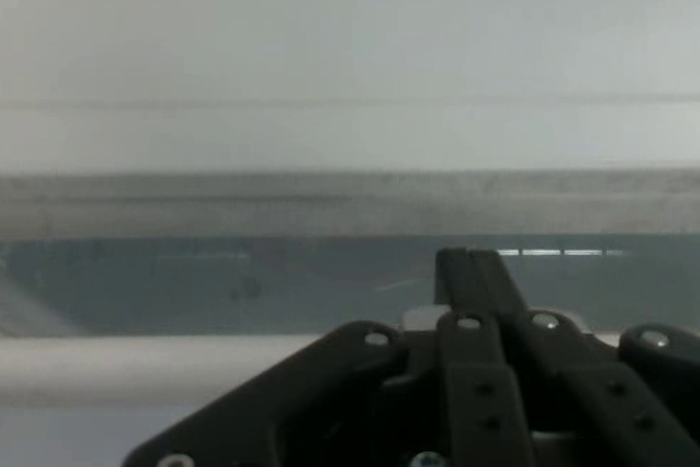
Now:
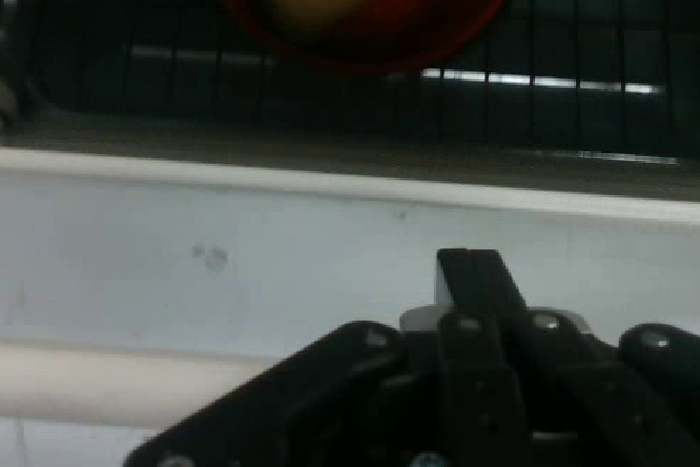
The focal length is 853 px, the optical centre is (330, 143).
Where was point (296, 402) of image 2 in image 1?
on the gripper
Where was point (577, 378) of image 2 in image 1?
on the gripper
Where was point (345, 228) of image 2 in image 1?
hidden
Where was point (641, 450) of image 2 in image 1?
on the gripper
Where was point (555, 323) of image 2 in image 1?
on the gripper
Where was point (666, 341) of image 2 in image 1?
on the gripper
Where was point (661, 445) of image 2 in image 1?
on the gripper
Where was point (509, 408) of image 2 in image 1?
on the gripper
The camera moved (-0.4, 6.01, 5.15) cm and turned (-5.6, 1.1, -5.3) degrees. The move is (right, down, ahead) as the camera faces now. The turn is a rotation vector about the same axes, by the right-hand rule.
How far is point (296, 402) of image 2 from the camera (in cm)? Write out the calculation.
Same point in image 1: it moves with the camera, so can't triangulate
Depth ~ 11.5 cm
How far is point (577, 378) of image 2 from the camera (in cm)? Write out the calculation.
Same point in image 1: it moves with the camera, so can't triangulate
Depth ~ 11.3 cm
